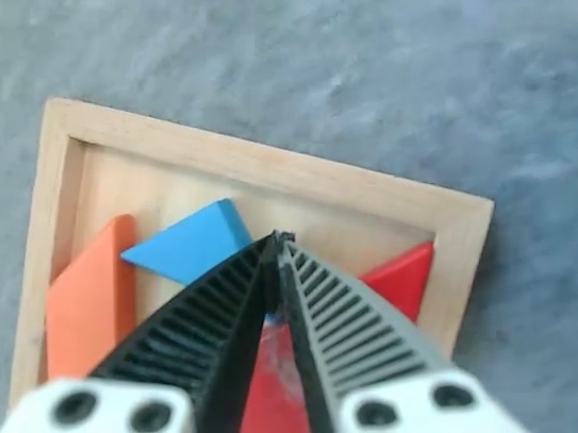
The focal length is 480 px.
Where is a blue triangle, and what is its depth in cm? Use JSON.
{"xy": [191, 243], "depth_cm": 14.7}
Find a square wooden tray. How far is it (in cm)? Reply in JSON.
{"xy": [271, 162], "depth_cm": 14.0}
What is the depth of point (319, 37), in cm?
13.9
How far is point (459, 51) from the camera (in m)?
0.127
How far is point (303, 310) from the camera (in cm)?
9.5
